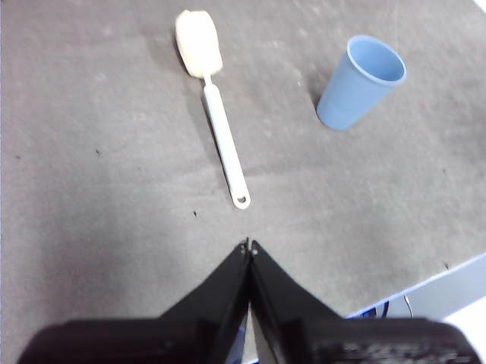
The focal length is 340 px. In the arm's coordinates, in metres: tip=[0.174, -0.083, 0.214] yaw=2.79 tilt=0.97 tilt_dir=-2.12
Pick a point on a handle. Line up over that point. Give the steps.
Handle: pixel (238, 189)
Where the gripper would land: (182, 341)
Error right in the picture ~ 0.045 m
Error up in the picture ~ 0.154 m
Picture right, in the arm's axes = (cos(yaw), sin(yaw)) = (cos(2.79), sin(2.79)) = (-0.939, 0.344)
Picture up, in the arm's axes = (-sin(yaw), cos(yaw)) = (-0.344, -0.939)
Move = error right * picture right + error up * picture up = 0.045 * (-0.939, 0.344) + 0.154 * (-0.344, -0.939) = (-0.095, -0.129) m
Goal = tip + move = (0.174, -0.083) + (-0.095, -0.129) = (0.079, -0.212) m
Distance to move = sqrt((-0.095)**2 + (-0.129)**2) = 0.160 m
Lined up already (within 0.02 m)? 0.160 >= 0.02, so no
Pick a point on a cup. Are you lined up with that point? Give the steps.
Cup: pixel (345, 91)
Where the gripper would land: (182, 341)
Error right in the picture ~ 0.166 m
Error up in the picture ~ 0.286 m
Picture right, in the arm's axes = (cos(yaw), sin(yaw)) = (cos(2.79), sin(2.79)) = (-0.939, 0.344)
Picture up, in the arm's axes = (-sin(yaw), cos(yaw)) = (-0.344, -0.939)
Move = error right * picture right + error up * picture up = 0.166 * (-0.939, 0.344) + 0.286 * (-0.344, -0.939) = (-0.254, -0.211) m
Goal = tip + move = (0.174, -0.083) + (-0.254, -0.211) = (-0.080, -0.294) m
Distance to move = sqrt((-0.254)**2 + (-0.211)**2) = 0.330 m
Lined up (within 0.02 m)? 0.330 >= 0.02, so no
